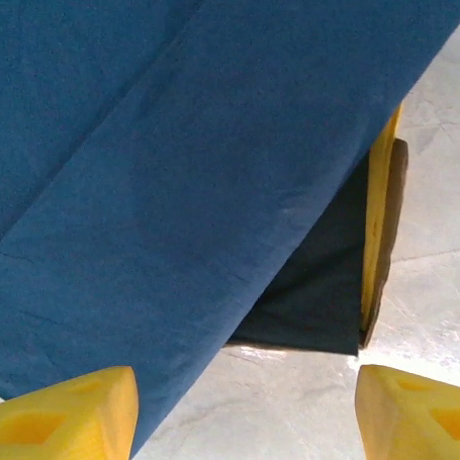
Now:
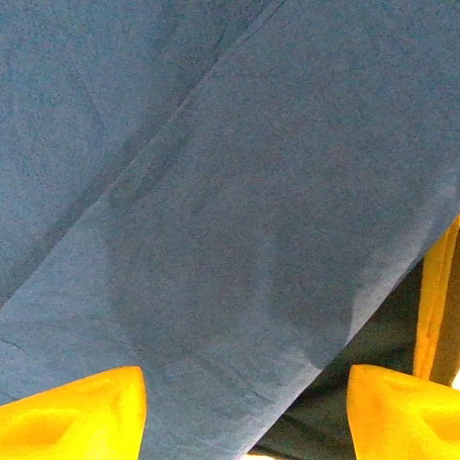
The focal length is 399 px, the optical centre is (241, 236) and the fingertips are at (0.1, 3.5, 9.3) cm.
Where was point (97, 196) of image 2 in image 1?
[99, 123]
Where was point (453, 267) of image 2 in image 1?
[390, 170]
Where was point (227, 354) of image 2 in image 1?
[211, 245]
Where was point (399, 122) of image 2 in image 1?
[340, 45]
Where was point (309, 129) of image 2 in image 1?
[273, 55]
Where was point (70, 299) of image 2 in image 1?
[75, 214]
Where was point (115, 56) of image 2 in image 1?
[113, 11]
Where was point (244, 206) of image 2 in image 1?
[223, 120]
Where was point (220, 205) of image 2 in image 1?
[205, 121]
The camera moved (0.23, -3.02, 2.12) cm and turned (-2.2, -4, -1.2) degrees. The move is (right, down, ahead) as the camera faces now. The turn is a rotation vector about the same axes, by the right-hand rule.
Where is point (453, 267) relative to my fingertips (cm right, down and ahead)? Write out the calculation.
In image 1: (390, 170)
Lens distortion: small
With the camera's turn undone = (390, 170) rotated by (2.2, 4, 1.2) degrees = (425, 156)
Disparity in y = 156 − 267 = -111 px
Pixels from centre = 156 − 236 = -80 px
Depth = (focal length × move down − pixels from centre × move ahead) ÷ disparity = (399 × (-3.02) − (-80) × 2.12) ÷ (-111) = (-1204.98 − (-169.6)) ÷ (-111) = -1035.38 ÷ (-111) = 9.3 cm
Right of the camera = (x − centre x) × depth ÷ focal length = (453 − 241) × 9.3 ÷ 399 = 4.9 cm
Down from the camera = (y − centre y) × depth ÷ focal length = (267 − 236) × 9.3 ÷ 399 = 0.7 cm
Offset = (right, down, depth) − fingertips = (4.9, 0.7, 9.3) − (0.1, 3.5, 9.3) = (4.8, -2.8, 0.0) cm
Would closing now pinch that exact spot? no
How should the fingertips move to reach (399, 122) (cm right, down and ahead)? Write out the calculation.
In image 1: (340, 45)
Lens distortion: small
With the camera's turn undone = (340, 45) rotated by (2.2, 4, 1.2) degrees = (377, 24)
Disparity in y = 24 − 122 = -98 px
Pixels from centre = 24 − 236 = -212 px
Depth = (focal length × move down − pixels from centre × move ahead) ÷ disparity = (399 × (-3.02) − (-212) × 2.12) ÷ (-98) = (-1204.98 − (-449.44)) ÷ (-98) = -755.54 ÷ (-98) = 7.7 cm
Right of the camera = (x − centre x) × depth ÷ focal length = (399 − 241) × 7.7 ÷ 399 = 3.0 cm
Down from the camera = (y − centre y) × depth ÷ focal length = (122 − 236) × 7.7 ÷ 399 = -2.2 cm
Offset = (right, down, depth) − fingertips = (3.0, -2.2, 7.7) − (0.1, 3.5, 9.3) = (2.9, -5.7, -1.6) cm
Would closing now pinch that exact spot? no
